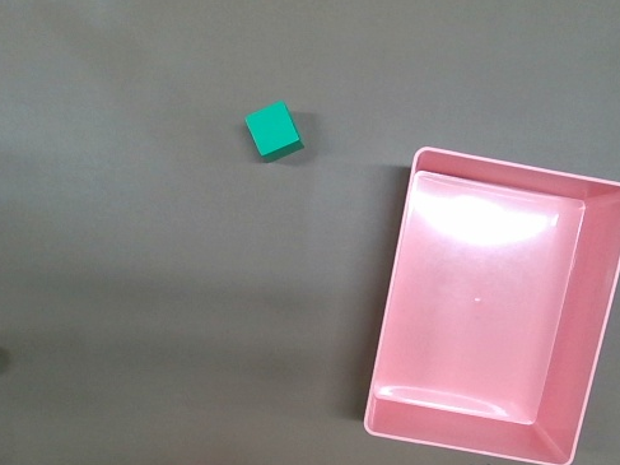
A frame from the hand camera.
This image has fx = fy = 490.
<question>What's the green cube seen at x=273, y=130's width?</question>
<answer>50 mm</answer>
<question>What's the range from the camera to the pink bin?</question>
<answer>622 mm</answer>
